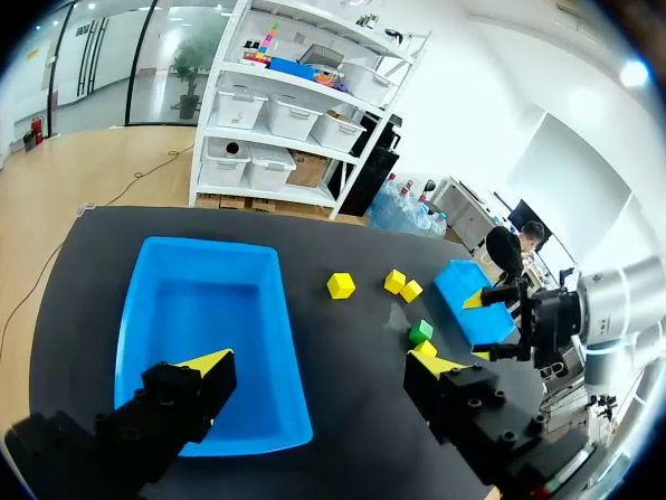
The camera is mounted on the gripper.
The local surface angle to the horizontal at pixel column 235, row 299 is 1 deg.
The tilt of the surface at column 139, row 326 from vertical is 3 deg.
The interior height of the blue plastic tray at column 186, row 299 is 68 millimetres.
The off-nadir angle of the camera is 53 deg.
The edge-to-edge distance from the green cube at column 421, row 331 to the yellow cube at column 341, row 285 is 126 millimetres.
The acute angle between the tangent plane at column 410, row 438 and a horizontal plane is 0 deg.
